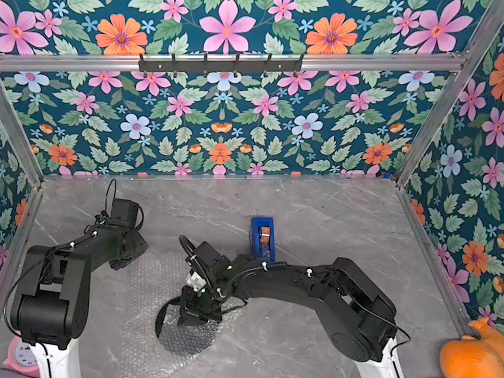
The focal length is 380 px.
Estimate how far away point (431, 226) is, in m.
1.13
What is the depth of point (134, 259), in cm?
94.8
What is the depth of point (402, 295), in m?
0.97
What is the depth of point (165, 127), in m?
1.13
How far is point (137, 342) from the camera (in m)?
0.89
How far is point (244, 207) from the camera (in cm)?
115.0
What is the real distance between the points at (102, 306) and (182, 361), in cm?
25.0
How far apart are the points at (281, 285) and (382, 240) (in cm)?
60.0
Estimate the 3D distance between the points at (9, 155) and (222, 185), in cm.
64.1
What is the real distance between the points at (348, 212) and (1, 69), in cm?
102.2
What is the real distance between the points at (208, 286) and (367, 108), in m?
0.69
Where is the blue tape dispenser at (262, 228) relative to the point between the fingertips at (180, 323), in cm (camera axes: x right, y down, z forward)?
21.3, -22.5, 9.8
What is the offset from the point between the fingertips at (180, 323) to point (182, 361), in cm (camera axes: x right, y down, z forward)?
0.6, 6.0, -7.8
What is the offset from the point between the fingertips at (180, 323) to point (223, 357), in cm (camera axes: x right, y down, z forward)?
10.0, 6.3, -4.5
